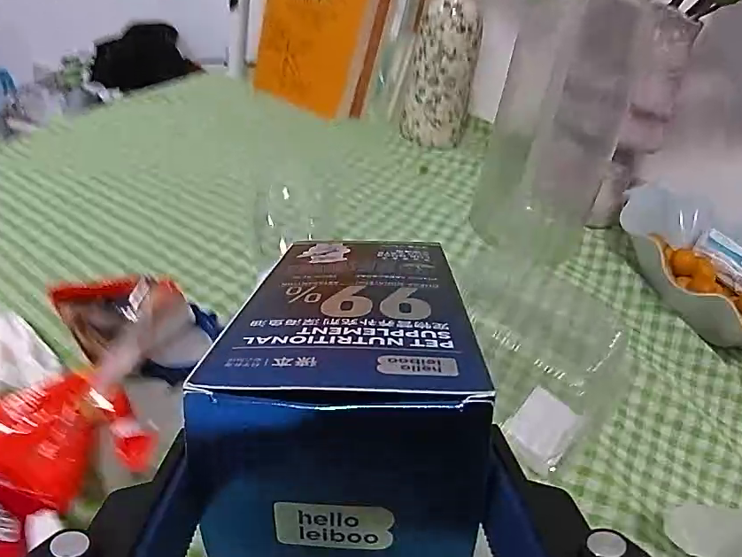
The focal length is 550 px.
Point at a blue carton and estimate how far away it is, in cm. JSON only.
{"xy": [340, 408], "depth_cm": 9.6}
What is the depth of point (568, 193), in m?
0.42
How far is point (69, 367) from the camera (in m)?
0.29
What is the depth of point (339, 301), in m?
0.14
